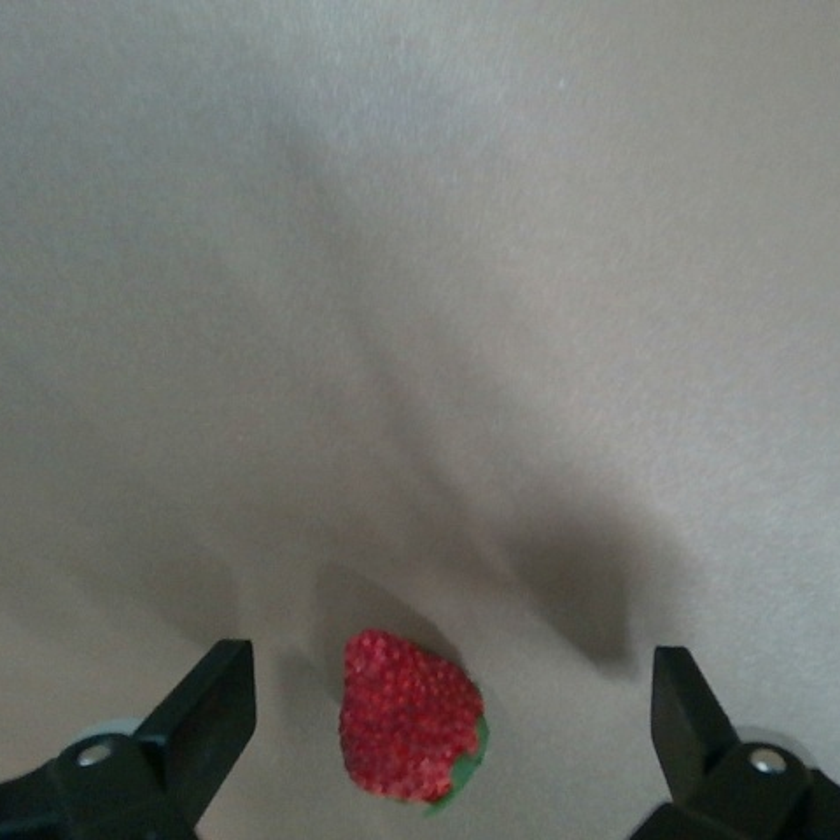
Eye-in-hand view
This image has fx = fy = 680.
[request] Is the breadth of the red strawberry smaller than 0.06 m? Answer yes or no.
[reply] Yes.
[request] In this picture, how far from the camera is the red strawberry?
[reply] 0.143 m.
